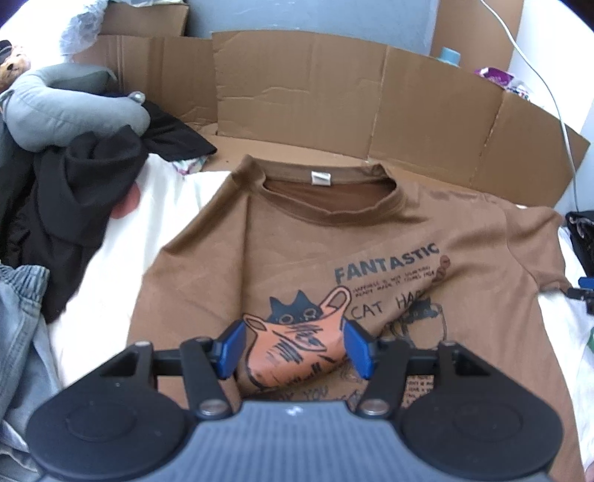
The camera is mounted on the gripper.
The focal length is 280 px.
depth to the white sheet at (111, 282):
242 mm
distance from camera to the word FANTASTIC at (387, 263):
272 mm
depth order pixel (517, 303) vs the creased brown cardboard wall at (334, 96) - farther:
The creased brown cardboard wall at (334, 96)
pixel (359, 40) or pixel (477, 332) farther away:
Pixel (359, 40)
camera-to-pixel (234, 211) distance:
308 mm
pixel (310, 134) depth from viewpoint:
470 mm
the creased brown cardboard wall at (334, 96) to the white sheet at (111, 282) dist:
432 mm
